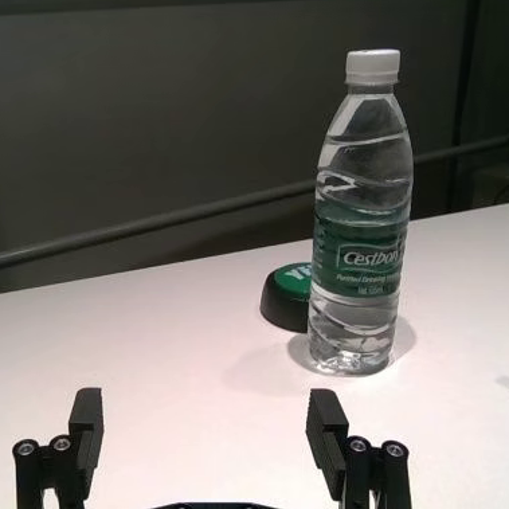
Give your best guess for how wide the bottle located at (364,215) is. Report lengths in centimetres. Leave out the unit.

6.4

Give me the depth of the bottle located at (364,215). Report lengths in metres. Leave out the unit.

0.358

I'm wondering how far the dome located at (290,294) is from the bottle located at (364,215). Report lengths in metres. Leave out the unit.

0.130

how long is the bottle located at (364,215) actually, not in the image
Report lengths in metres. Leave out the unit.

0.236

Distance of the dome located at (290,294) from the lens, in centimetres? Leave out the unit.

47.0

